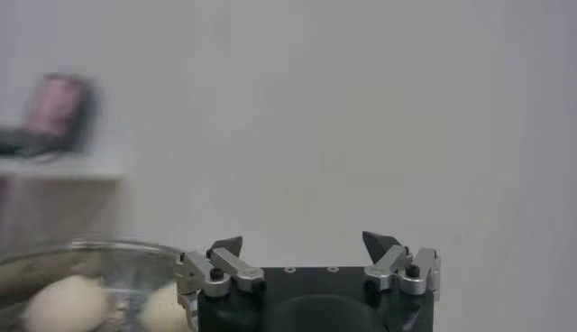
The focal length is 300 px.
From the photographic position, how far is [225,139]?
28.70 inches

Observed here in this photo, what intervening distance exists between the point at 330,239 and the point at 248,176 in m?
0.238

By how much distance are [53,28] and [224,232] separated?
1149mm

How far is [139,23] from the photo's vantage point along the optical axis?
94.9cm

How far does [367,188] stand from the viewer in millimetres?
551

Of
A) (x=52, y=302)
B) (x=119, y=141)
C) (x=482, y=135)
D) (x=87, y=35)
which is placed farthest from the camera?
(x=87, y=35)

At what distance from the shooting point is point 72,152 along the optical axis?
1.014 metres

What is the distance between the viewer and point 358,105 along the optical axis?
575mm

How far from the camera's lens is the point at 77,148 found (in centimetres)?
101.3

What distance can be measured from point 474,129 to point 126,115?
0.924 m

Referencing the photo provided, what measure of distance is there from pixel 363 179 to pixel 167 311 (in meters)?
0.384

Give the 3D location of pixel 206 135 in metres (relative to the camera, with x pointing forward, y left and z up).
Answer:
(0.760, 0.217, 0.091)

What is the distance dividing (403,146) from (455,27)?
0.753 ft

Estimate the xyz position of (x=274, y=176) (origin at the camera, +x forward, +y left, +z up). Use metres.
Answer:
(0.652, 0.036, -0.011)

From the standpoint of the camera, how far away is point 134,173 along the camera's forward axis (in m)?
0.863

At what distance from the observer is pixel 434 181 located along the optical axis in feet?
1.668

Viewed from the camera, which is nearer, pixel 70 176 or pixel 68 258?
pixel 68 258

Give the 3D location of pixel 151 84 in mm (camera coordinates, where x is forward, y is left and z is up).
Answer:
(884, 419, 260)

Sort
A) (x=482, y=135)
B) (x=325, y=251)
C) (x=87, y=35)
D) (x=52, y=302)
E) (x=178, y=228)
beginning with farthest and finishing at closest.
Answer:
(x=87, y=35) → (x=178, y=228) → (x=325, y=251) → (x=482, y=135) → (x=52, y=302)

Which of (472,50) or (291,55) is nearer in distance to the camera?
(472,50)

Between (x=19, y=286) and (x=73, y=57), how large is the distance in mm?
1052

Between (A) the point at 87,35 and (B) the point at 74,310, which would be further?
(A) the point at 87,35

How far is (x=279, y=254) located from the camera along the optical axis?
0.625 m
